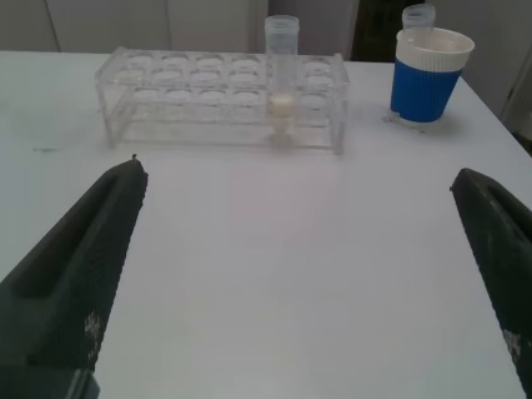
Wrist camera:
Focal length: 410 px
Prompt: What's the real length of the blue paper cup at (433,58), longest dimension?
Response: Approx. 10 cm.

